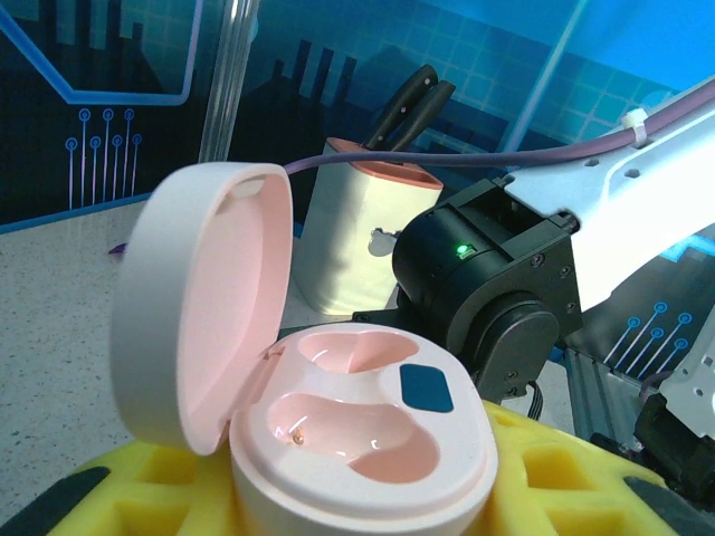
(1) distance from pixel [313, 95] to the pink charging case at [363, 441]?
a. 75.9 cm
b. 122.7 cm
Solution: a
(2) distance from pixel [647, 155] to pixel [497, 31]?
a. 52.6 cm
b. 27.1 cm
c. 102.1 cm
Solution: a
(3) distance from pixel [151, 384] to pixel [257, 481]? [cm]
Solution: 1.7 cm
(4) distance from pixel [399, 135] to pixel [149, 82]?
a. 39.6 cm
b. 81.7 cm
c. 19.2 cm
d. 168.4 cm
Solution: a
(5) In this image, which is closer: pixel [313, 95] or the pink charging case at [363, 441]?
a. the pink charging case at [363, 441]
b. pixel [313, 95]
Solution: a
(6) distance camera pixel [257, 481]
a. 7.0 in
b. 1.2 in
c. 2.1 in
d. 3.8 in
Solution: c
